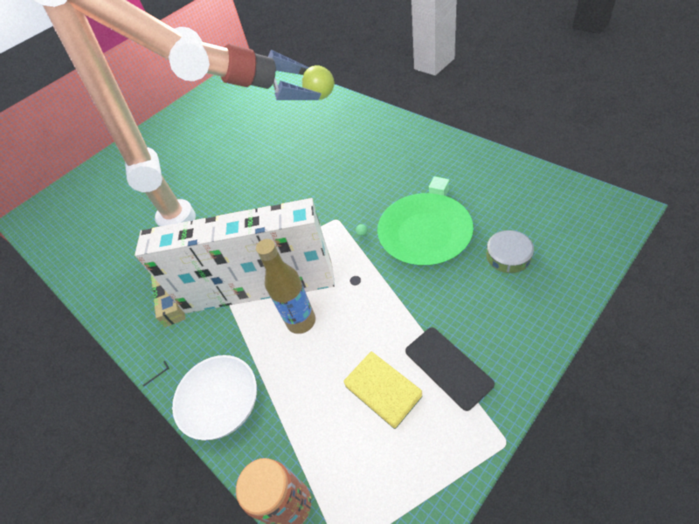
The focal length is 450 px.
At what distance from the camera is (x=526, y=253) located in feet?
2.795

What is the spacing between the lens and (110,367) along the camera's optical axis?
1817mm

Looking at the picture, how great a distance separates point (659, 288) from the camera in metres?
1.661

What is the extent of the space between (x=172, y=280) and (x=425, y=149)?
26.21 inches

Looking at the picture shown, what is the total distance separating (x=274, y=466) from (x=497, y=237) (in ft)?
1.897

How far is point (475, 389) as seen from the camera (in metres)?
0.740

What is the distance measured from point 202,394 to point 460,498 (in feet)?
1.515

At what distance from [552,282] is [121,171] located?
112.8 centimetres

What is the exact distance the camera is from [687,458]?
4.362ft

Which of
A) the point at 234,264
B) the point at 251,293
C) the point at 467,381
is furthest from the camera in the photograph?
the point at 251,293

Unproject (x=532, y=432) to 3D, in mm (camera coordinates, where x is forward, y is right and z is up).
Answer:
(1434, 579, -540)

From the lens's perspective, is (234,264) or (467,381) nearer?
(467,381)

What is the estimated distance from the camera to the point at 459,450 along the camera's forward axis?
2.286ft

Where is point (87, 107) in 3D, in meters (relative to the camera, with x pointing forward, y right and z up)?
(1.253, -0.723, 0.426)

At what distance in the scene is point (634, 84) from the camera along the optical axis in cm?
236.4

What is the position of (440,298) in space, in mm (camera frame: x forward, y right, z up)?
(863, 174, -69)

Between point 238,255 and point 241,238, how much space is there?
0.045 m

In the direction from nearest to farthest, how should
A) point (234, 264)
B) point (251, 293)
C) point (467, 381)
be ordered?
point (467, 381) < point (234, 264) < point (251, 293)

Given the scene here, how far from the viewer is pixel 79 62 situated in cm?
76.2

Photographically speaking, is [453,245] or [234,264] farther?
[453,245]

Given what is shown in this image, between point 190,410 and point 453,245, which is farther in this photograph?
point 453,245

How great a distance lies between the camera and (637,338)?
156.3 centimetres

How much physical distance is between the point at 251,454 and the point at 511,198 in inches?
28.57
